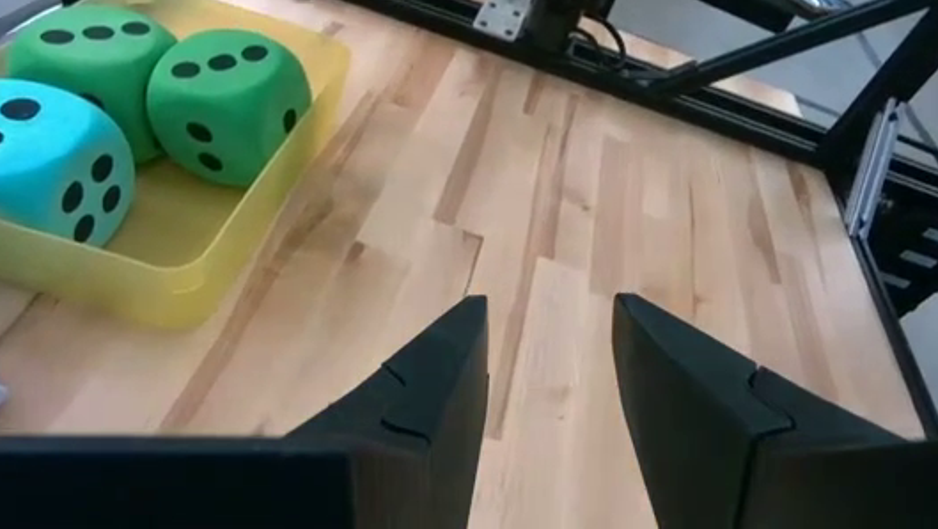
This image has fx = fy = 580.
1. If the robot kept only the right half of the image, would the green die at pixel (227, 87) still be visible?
no
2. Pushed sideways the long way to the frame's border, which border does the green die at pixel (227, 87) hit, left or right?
right
